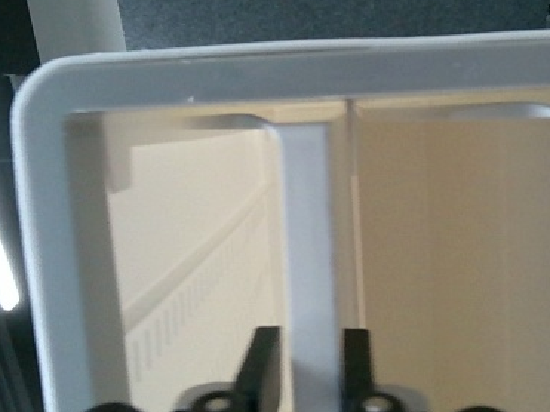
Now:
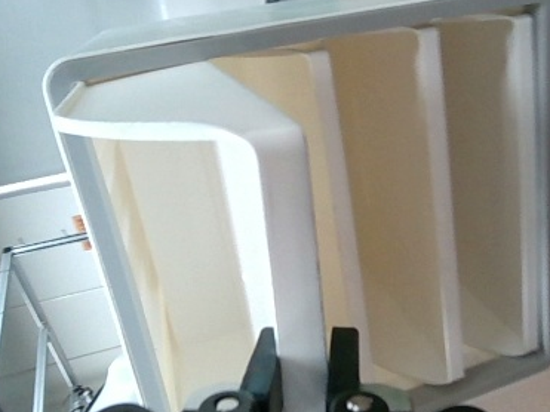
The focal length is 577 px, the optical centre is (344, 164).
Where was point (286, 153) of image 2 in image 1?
moved
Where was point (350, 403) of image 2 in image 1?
on the gripper
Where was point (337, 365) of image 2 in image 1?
on the gripper
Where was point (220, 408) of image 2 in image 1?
on the gripper
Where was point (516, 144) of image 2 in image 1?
out of view
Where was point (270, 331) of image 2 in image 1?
on the gripper
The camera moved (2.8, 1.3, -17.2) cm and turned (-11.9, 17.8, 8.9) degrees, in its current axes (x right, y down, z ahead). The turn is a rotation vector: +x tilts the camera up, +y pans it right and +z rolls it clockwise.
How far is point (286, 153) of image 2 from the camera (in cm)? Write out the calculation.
In image 1: it moved, so can't triangulate
Depth by eye ≈ 13.5 cm
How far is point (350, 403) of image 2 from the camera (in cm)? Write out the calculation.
In image 1: it moves with the camera, so can't triangulate
Depth by eye ≈ 11.9 cm
